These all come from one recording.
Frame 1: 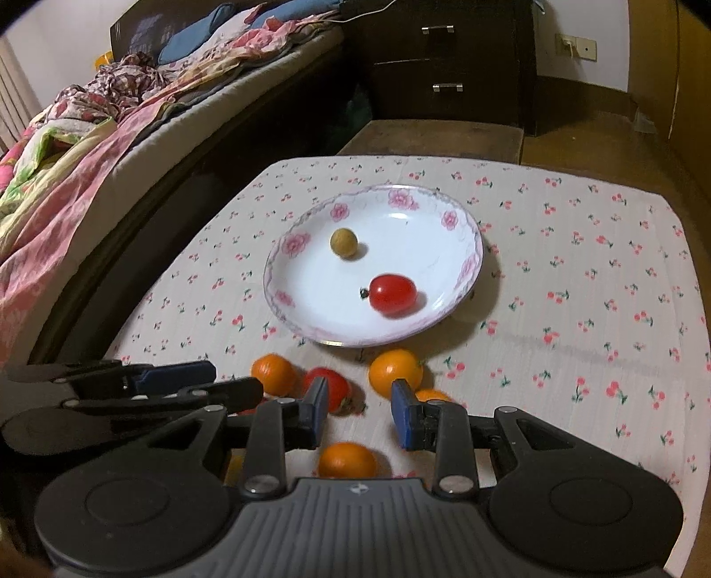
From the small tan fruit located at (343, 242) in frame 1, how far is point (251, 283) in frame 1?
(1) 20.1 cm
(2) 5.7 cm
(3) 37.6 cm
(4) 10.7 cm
4
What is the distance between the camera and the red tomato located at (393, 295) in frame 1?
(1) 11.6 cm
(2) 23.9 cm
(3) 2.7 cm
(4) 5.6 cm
2
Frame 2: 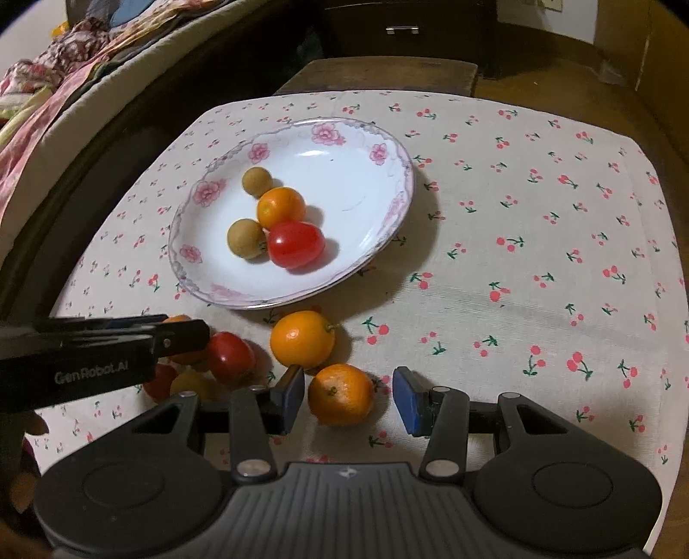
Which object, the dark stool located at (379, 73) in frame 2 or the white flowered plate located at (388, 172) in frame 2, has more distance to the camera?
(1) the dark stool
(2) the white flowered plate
1
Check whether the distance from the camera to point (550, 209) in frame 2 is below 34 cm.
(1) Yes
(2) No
1
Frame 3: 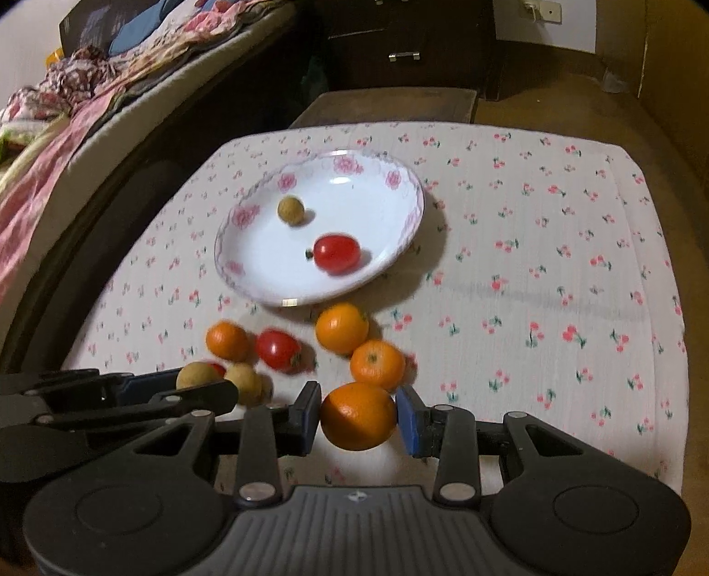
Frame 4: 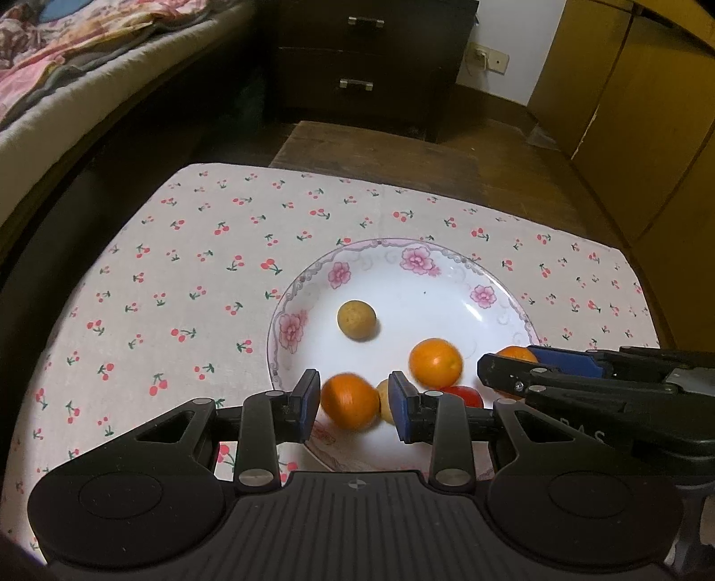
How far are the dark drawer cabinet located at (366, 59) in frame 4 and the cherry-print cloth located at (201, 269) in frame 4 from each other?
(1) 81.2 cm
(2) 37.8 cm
1
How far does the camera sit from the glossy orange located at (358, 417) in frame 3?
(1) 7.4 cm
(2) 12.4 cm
2
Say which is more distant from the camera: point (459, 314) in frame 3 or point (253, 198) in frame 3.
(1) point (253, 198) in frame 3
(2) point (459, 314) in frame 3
1
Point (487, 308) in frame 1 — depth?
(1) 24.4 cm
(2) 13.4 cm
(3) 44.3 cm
1
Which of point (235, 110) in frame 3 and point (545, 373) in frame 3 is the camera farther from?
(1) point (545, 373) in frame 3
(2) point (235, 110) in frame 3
2
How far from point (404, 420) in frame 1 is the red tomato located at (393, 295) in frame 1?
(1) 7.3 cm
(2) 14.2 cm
2
